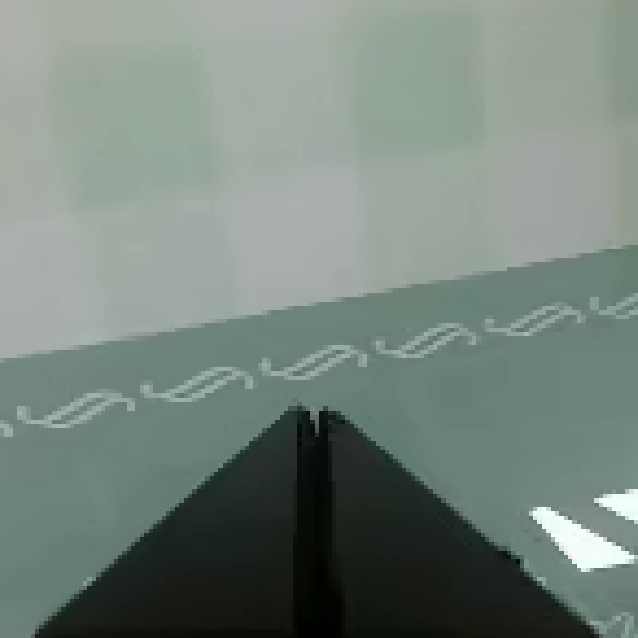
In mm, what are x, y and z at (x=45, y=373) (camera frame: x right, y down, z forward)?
(-76, 15, 295)

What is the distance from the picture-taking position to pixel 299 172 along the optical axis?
0.961 feet

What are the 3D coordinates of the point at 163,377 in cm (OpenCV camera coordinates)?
(-4.4, 1.7, 30.2)

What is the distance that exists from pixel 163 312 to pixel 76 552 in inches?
3.02

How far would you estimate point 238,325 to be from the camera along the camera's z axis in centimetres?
30.2

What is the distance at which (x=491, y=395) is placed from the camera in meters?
0.325

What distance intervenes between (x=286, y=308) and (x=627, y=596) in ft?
0.518

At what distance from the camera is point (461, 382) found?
32.2 centimetres

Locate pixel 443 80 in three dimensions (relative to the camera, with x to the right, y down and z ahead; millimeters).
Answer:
(35, -67, 294)

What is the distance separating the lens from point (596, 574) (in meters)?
0.351

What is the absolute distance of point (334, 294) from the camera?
305 mm

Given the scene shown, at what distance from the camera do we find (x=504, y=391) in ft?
1.067

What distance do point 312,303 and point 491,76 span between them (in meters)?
0.083

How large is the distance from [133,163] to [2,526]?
4.40 inches

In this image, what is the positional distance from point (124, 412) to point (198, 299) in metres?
0.039

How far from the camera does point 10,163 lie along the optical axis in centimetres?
27.7

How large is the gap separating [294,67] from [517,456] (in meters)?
0.140

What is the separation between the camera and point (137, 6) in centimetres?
27.2
